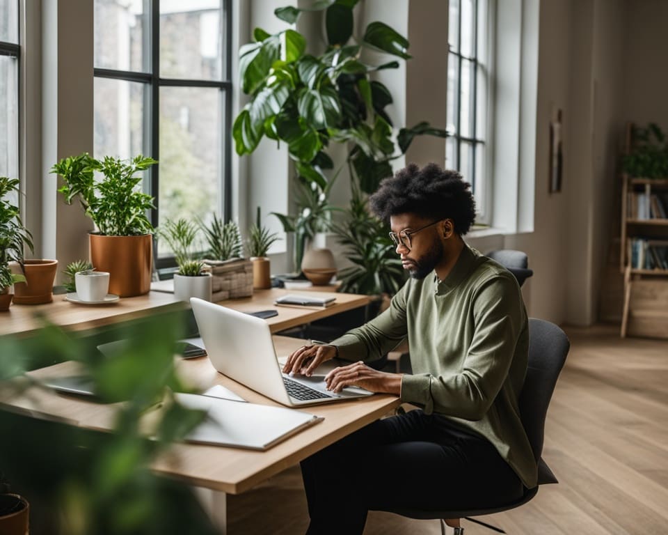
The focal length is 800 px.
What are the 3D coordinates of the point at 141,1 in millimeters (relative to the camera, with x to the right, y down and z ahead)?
(-891, -1230, 3695)

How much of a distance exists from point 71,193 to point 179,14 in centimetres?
149

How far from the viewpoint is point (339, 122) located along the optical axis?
156 inches

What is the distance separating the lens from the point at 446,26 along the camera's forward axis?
517cm

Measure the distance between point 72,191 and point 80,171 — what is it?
0.08m

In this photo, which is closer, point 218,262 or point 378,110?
point 218,262

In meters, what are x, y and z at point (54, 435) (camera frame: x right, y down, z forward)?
(-0.13, 0.08, 0.38)

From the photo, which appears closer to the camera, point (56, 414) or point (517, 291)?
point (56, 414)

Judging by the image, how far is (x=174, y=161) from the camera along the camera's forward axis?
4.00m

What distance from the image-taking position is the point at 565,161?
24.8 feet

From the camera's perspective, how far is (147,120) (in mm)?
3809

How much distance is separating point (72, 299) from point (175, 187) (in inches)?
54.4

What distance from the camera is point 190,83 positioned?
4.02m

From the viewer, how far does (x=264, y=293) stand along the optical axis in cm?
351

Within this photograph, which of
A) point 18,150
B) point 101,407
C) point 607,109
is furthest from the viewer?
point 607,109

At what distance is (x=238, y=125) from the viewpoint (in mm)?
3934

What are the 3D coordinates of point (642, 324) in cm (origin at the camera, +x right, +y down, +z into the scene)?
(277, 52, 717)

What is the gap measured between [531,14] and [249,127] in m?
3.68

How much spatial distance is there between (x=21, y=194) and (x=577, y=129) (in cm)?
580

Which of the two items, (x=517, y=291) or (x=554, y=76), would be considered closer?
(x=517, y=291)

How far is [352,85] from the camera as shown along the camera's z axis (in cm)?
428

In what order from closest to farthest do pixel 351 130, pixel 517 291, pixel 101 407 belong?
pixel 101 407 < pixel 517 291 < pixel 351 130

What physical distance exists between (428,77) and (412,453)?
11.1 ft
